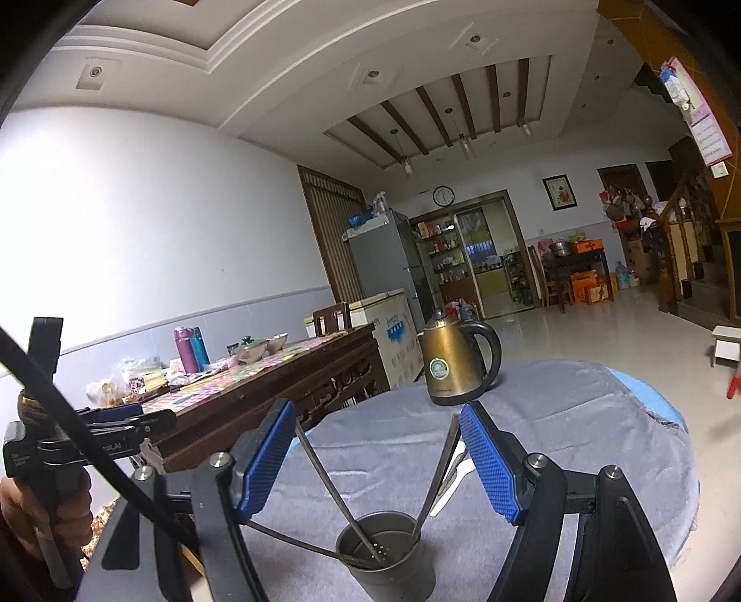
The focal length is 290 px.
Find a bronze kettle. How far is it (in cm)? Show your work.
Position in the image: (456, 375)
Opposite edges: (423, 360), (501, 349)
Size in pixels = √((501 − 423)² + (360 − 349)²) = 79 px
True size ≈ 19.2 cm
Depth = focal length × true size ÷ size in pixels = 290 × 19.2 ÷ 79 = 70.5 cm
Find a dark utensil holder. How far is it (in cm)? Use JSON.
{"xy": [394, 527], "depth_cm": 23.7}
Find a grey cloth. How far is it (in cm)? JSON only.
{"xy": [379, 448], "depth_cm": 56.0}
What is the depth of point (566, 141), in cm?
318.1
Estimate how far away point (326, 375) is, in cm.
91.0
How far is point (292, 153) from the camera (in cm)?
261.1
